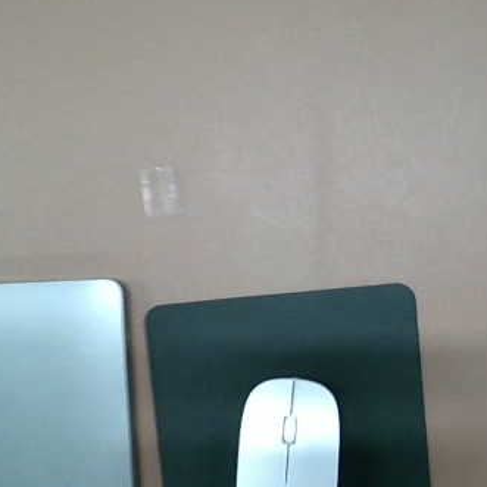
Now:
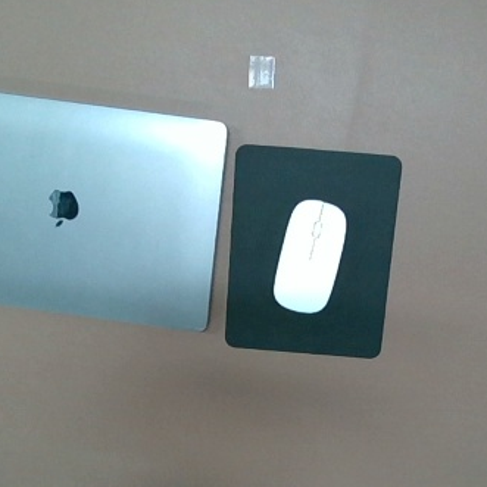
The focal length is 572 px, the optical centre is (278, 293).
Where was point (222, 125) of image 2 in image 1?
[114, 284]
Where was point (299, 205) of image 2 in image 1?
[255, 391]
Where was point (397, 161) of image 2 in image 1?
[406, 290]
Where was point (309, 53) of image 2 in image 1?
[231, 149]
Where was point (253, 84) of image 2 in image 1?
[153, 211]
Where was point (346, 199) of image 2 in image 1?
[331, 365]
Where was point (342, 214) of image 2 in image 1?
[327, 393]
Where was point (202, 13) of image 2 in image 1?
[59, 123]
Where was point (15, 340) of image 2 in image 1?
out of view
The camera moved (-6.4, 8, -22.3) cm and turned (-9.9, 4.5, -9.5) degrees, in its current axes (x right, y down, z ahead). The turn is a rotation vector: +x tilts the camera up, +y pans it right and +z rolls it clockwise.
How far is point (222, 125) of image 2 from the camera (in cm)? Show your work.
Same point in image 1: (114, 284)
Lens distortion: small
Without the rotation = (114, 284) rotated by (9.9, -4.5, 9.5) degrees = (72, 150)
Disparity in x = 72 - 222 = -150 px
Pixels from centre = 72 - 278 = -206 px
Depth = (focal length * move right - pixels from centre * move ahead) / disparity = (572 * (-6.4) - (-206) * (-22.3)) / (-150) = (-3660.8 - 4593.8) / (-150) = -8254.6 / (-150) = 55.0 cm
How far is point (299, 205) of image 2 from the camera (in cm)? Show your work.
Same point in image 1: (255, 391)
Lens distortion: small
Without the rotation = (255, 391) rotated by (9.9, -4.5, 9.5) degrees = (203, 283)
Disparity in x = 203 - 299 = -96 px
Pixels from centre = 203 - 278 = -75 px
Depth = (focal length * move right - pixels from centre * move ahead) / disparity = (572 * (-6.4) - (-75) * (-22.3)) / (-96) = (-3660.8 - 1672.5) / (-96) = -5333.3 / (-96) = 55.6 cm
